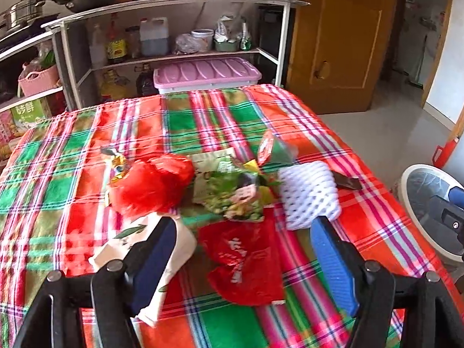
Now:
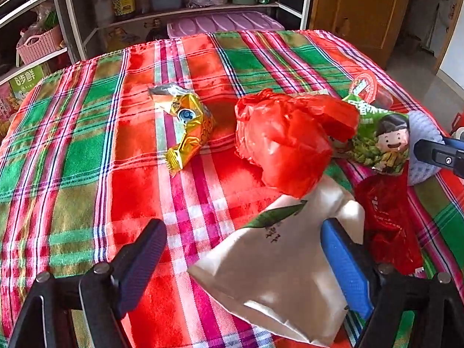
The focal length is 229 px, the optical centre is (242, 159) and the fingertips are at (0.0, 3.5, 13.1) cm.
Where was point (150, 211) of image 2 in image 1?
[88, 230]
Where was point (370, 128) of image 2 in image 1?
[230, 184]
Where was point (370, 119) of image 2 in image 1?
[229, 176]
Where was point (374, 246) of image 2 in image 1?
[214, 274]
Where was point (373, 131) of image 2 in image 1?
[233, 186]
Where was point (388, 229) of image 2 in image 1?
[227, 265]
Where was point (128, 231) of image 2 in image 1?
[73, 240]
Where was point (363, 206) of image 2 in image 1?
[207, 244]
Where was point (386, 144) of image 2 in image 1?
[239, 197]
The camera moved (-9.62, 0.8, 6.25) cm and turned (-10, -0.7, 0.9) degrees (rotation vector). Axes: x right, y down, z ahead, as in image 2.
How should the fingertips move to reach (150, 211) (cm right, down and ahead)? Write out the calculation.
In image 1: (88, 230)
Lens distortion: too large to triangulate
Estimated depth ≈ 13.8 cm
Right of the camera ≈ -6.0 cm
Down from the camera ≈ 3.4 cm
From the fingertips = (right, down, depth) − fingertips = (-6.0, 3.4, 13.8) − (0.0, 3.5, 13.1) = (-6.0, -0.1, 0.7) cm
Would the fingertips close on that exact spot? no
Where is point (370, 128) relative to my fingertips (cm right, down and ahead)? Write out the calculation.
In image 1: (230, 184)
Lens distortion: too large to triangulate
Estimated depth ≈ 14.1 cm
Right of the camera ≈ 8.9 cm
Down from the camera ≈ -2.1 cm
From the fingertips = (right, down, depth) − fingertips = (8.9, -2.1, 14.1) − (0.0, 3.5, 13.1) = (8.9, -5.6, 1.0) cm
Would the fingertips close on that exact spot? no
